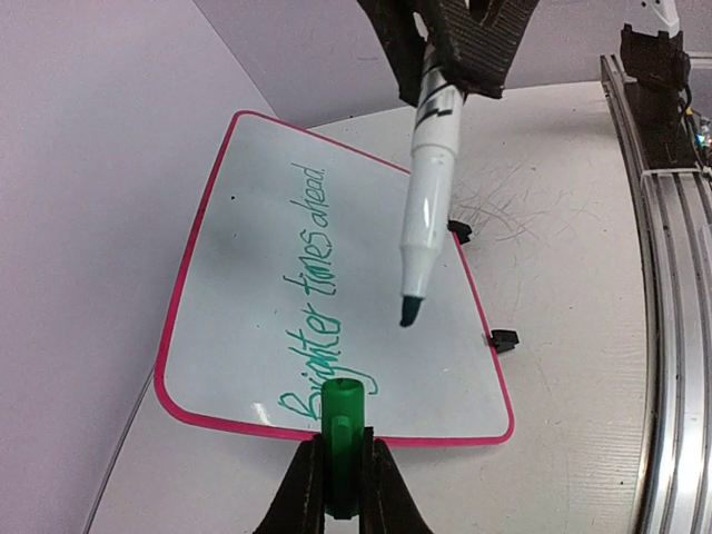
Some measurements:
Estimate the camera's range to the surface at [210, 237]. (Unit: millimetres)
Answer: Measured from the camera, the surface at [210, 237] is 263 mm away.
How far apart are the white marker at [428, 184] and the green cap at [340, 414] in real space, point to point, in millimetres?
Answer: The white marker at [428, 184] and the green cap at [340, 414] are 58 mm apart.
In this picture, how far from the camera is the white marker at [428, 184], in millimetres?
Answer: In this image, the depth of the white marker at [428, 184] is roughly 69 mm.
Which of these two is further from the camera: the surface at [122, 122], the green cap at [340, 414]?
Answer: Between the green cap at [340, 414] and the surface at [122, 122], the one that lies farther from the camera is the surface at [122, 122].
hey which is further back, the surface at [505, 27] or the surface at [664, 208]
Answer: Comparing the surface at [505, 27] with the surface at [664, 208], the object at greater depth is the surface at [664, 208].
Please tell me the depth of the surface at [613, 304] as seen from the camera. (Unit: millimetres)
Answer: From the lens, the surface at [613, 304] is about 318 mm away.
